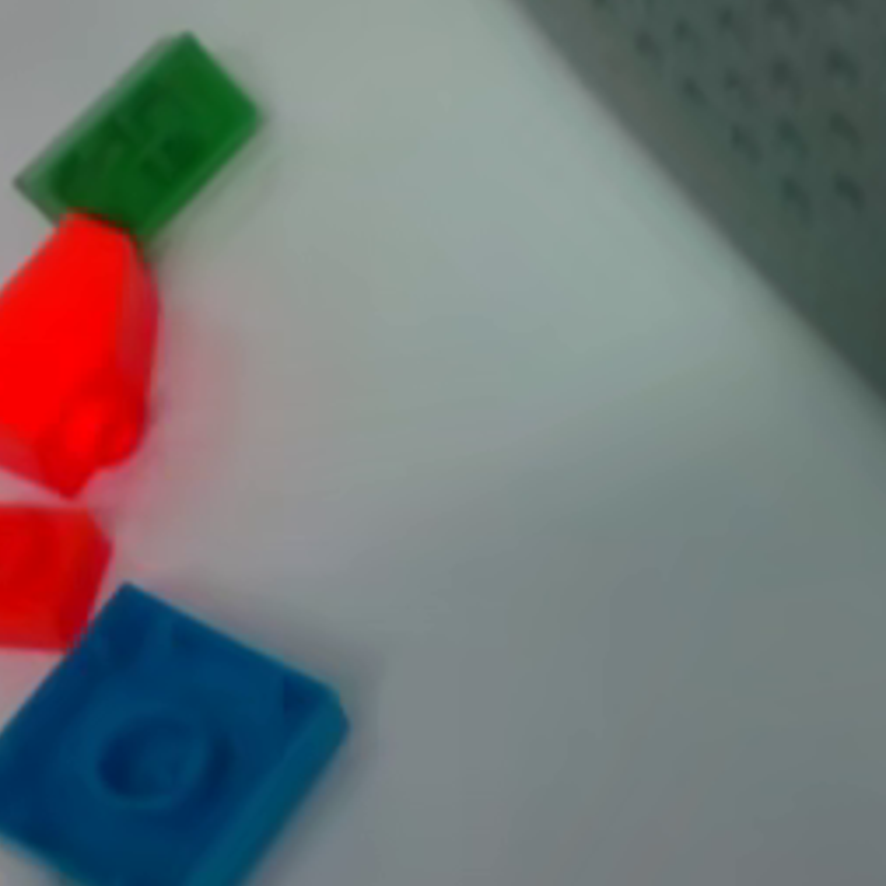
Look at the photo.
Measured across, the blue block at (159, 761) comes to 3.3 centimetres.
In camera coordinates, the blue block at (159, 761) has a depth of 24.1 centimetres.
